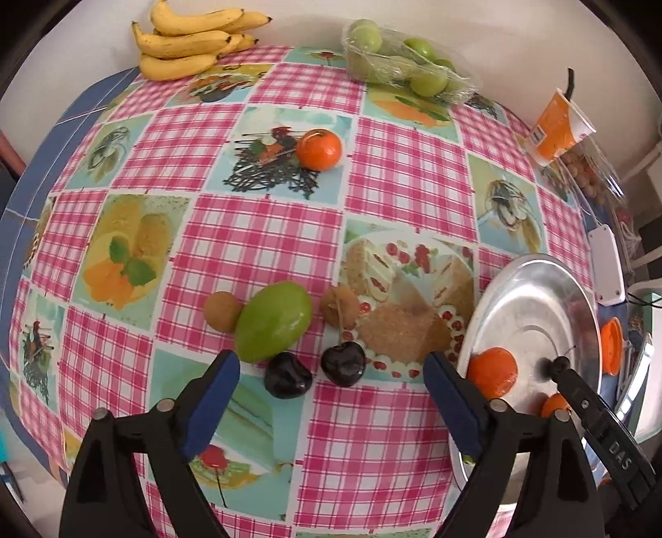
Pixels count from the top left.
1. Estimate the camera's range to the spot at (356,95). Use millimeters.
231 millimeters.
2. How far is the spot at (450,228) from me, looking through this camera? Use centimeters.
19.7 centimeters, roughly.
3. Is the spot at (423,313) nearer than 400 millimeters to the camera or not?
yep
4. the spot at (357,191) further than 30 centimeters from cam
nope
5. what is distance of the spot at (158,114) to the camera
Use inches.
It's roughly 8.1 inches from the lens.
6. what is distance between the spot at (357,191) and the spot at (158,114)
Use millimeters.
Looks like 269 millimeters.
